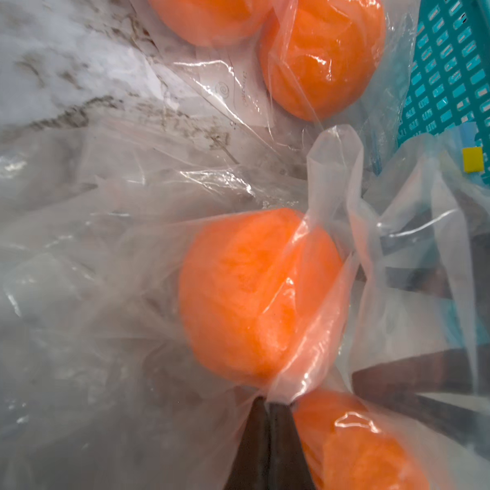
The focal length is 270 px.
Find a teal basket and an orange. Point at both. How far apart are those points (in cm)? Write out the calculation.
Teal basket: at (455, 94), depth ≈ 21.0 cm
Orange: at (322, 43), depth ≈ 14.3 cm
Difference in the image plane ≈ 11.4 cm
Depth difference = 21.0 − 14.3 = 6.7 cm
Total distance = √(difference in the image plane² + depth difference²) = √(11.4² + 6.7²) = 13.2 cm
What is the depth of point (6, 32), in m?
0.106
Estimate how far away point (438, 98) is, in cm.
22.0
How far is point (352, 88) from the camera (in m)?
0.165
